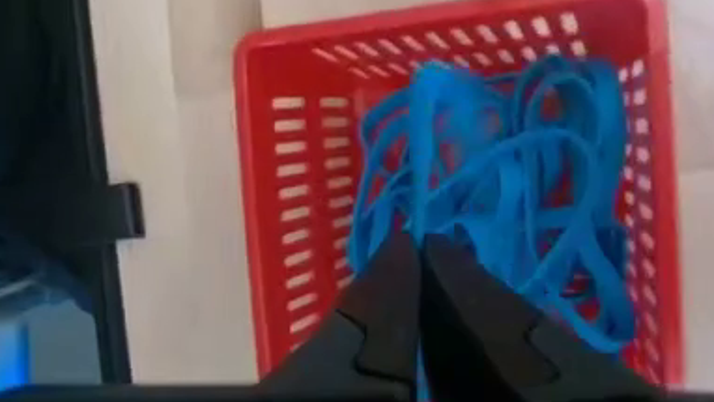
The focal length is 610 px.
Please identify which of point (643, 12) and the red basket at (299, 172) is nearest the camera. point (643, 12)
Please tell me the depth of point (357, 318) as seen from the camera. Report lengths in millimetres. 74 millimetres
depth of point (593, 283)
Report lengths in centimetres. 17.4 centimetres
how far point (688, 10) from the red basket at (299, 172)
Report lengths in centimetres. 12.7 centimetres
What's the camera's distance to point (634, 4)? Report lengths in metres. 0.128 metres
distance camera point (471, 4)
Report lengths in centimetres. 14.1 centimetres
